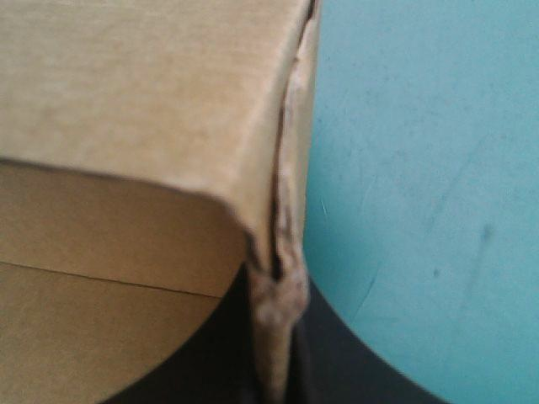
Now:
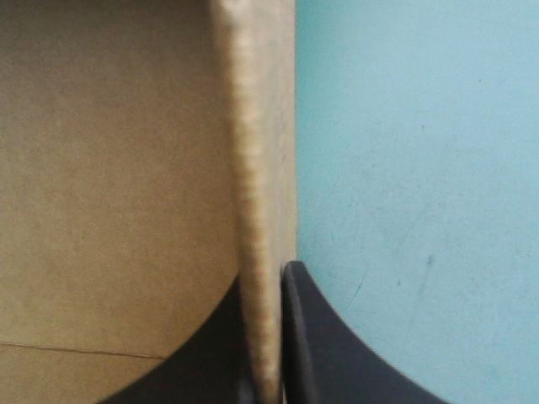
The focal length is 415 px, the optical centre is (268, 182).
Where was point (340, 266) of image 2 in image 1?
[338, 261]
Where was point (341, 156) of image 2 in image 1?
[326, 63]
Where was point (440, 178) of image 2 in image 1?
[503, 88]
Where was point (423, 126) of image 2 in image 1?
out of view
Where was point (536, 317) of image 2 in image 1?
out of view
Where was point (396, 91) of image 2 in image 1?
out of view
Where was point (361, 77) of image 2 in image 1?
out of view
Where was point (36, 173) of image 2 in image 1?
out of view
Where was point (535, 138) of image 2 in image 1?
out of view
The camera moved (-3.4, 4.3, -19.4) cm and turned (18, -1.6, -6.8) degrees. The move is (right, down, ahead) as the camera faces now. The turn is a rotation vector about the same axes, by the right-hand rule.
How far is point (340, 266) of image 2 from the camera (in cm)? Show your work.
Match in image 1: (338, 261)
Lens distortion: small
With the camera's turn undone = (338, 261) rotated by (-18, 1.6, 6.8) degrees = (340, 421)
Parallax in y = 421 − 266 = 155 px
Pixels from centre = 421 − 182 = 239 px
Depth = (focal length × move down − pixels from centre × move ahead) / parallax = (415 × 4.3 − 239 × (-19.4)) / 155 = (1784.5 − (-4636.6)) / 155 = 6421.1 / 155 = 41.4 cm
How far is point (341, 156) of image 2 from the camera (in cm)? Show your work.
Match in image 1: (326, 63)
Lens distortion: small
With the camera's turn undone = (326, 63) rotated by (-18, 1.6, 6.8) degrees = (341, 204)
Parallax in y = 204 − 156 = 48 px
Pixels from centre = 204 − 182 = 22 px
Depth = (focal length × move down − pixels from centre × move ahead) / parallax = (415 × 4.3 − 22 × (-19.4)) / 48 = (1784.5 − (-426.8)) / 48 = 2211.3 / 48 = 46.1 cm
